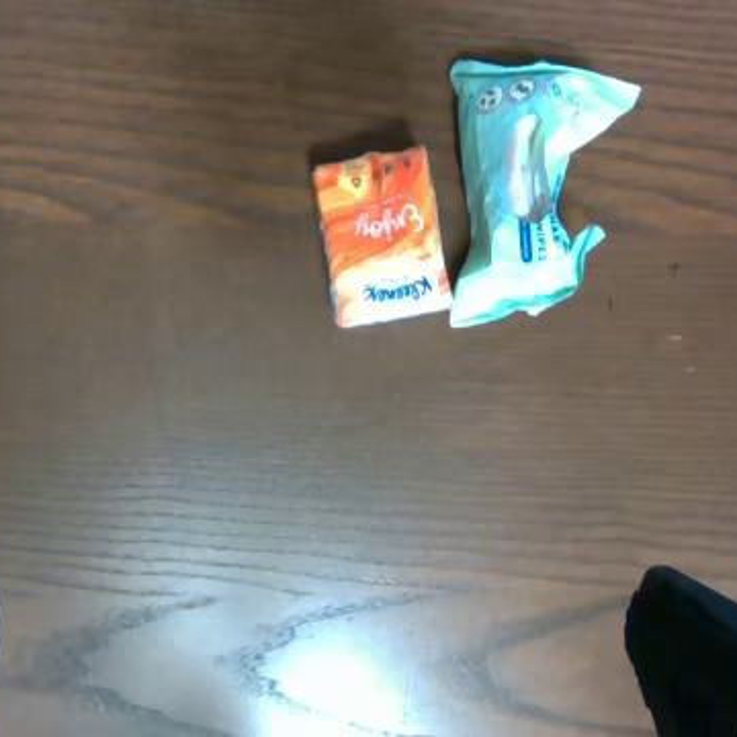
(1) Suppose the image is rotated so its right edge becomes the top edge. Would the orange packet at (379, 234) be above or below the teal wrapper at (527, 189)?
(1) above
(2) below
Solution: (2) below
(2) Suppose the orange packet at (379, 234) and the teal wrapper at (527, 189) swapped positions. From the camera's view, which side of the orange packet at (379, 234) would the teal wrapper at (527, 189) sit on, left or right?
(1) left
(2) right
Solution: (1) left
